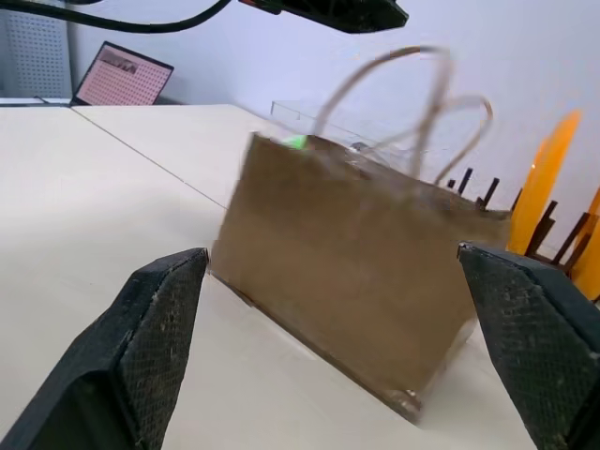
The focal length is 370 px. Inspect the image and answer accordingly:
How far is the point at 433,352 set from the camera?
0.242m

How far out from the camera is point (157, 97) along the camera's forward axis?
2.995ft

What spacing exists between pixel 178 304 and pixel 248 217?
22.0 centimetres

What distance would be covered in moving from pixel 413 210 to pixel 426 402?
0.135 meters

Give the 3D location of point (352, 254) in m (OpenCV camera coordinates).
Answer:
(0.039, 0.020, 0.258)

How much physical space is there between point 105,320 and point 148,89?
987 mm

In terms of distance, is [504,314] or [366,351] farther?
[366,351]

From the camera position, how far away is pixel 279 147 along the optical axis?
272 millimetres

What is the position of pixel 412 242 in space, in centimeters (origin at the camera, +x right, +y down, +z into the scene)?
(7.4, 1.0, 23.7)

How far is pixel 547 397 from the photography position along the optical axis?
0.068m

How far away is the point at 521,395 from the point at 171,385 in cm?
7.1

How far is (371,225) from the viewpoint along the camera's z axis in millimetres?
248

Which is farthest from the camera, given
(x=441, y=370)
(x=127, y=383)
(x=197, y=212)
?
(x=197, y=212)

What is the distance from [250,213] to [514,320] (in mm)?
237

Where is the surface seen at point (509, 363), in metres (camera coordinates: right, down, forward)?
(0.045, 0.029, 0.079)

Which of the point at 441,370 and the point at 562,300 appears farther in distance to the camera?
the point at 441,370

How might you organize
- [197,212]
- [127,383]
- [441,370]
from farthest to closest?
1. [197,212]
2. [441,370]
3. [127,383]

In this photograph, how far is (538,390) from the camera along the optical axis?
70 millimetres

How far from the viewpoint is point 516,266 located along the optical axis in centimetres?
7.8

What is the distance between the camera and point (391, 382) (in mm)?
260

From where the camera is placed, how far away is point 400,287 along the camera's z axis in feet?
0.804

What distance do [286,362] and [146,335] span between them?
21.3cm

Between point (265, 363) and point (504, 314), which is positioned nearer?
point (504, 314)
